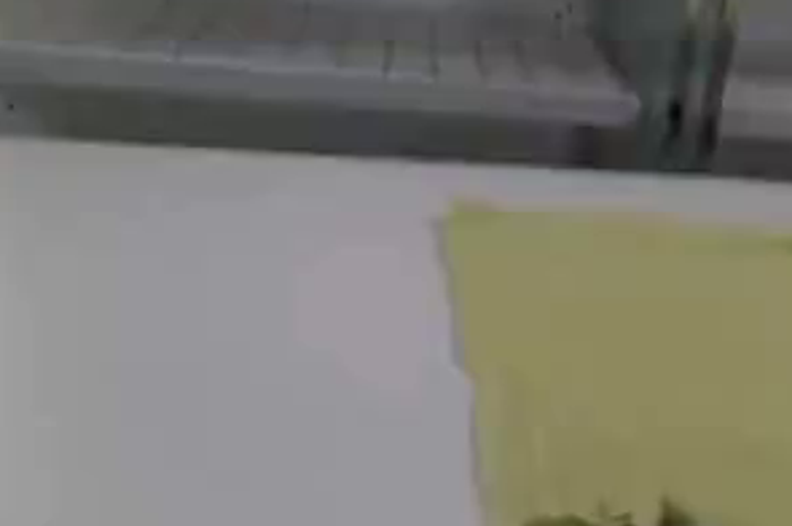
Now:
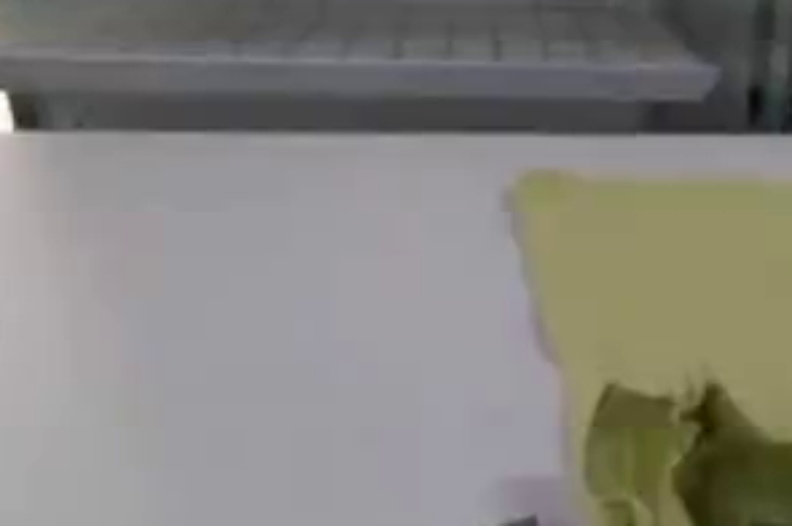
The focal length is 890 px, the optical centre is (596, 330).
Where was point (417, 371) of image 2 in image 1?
[356, 377]
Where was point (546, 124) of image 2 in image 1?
[477, 134]
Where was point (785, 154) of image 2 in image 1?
[684, 193]
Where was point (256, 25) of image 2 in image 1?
[198, 25]
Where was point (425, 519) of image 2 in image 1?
[362, 496]
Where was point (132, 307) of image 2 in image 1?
[109, 312]
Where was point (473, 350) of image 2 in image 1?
[404, 361]
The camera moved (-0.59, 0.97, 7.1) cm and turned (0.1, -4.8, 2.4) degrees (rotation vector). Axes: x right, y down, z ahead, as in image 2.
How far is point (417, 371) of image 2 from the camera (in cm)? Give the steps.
In image 1: (356, 377)
Lens distortion: small
Corrected for the turn = (356, 377) rotated by (-0.1, 4.8, -2.4) degrees = (437, 386)
Parallax in x = 437 - 417 = 20 px
Pixels from centre = 437 - 596 = -159 px
Depth = (focal length × move right - pixels from centre × move ahead) / parallax = (890 × (-0.59) - (-159) × 7.1) / 20 = (-525.1 - (-1128.9)) / 20 = 603.8 / 20 = 30.2 cm
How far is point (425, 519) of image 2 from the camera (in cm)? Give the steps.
In image 1: (362, 496)
Lens distortion: small
Corrected for the turn = (362, 496) rotated by (-0.1, 4.8, -2.4) degrees = (447, 503)
Parallax in x = 447 - 425 = 22 px
Pixels from centre = 447 - 596 = -149 px
Depth = (focal length × move right - pixels from centre × move ahead) / parallax = (890 × (-0.59) - (-149) × 7.1) / 22 = (-525.1 - (-1057.9)) / 22 = 532.8 / 22 = 24.2 cm
